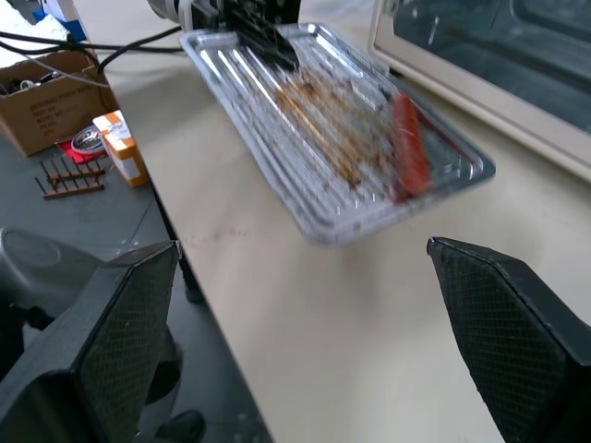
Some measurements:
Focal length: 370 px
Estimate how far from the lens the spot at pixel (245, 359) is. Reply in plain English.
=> The spot at pixel (245, 359) sits 193 mm from the camera.
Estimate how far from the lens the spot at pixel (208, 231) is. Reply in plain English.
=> The spot at pixel (208, 231) sits 248 mm from the camera.
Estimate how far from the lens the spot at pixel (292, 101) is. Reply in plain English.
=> The spot at pixel (292, 101) sits 267 mm from the camera.
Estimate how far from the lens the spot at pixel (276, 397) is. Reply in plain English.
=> The spot at pixel (276, 397) sits 180 mm from the camera.
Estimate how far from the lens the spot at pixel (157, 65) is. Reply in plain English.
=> The spot at pixel (157, 65) sits 380 mm from the camera.
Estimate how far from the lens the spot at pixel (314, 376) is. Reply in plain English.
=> The spot at pixel (314, 376) sits 187 mm from the camera.
